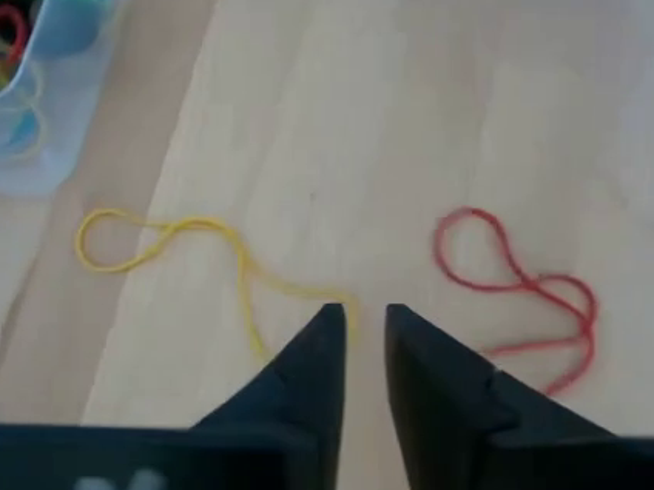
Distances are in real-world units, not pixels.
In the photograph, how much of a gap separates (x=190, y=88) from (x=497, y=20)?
14.8 cm

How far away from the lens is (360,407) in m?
0.210

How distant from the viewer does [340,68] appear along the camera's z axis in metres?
0.235

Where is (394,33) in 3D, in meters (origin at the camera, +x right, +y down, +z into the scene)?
(0.031, -0.100, 0.236)

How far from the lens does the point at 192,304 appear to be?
22.1cm

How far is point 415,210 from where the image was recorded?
22.1cm

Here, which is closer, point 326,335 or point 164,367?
point 326,335

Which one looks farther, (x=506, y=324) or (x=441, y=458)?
(x=506, y=324)

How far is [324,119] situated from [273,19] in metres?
0.059

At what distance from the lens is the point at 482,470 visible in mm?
59

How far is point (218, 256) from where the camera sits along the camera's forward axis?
22.4 cm

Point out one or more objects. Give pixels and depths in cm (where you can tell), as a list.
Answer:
- red figure-eight (515, 282): 21.4 cm
- yellow band (202, 224)

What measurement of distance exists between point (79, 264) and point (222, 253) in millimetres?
69

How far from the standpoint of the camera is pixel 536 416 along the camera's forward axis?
0.062 m

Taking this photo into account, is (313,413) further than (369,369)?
No

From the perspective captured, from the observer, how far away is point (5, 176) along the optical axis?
23.7 cm

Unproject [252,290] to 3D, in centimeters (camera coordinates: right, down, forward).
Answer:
(-3.3, 2.0, 22.0)

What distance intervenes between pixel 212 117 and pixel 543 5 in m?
0.163
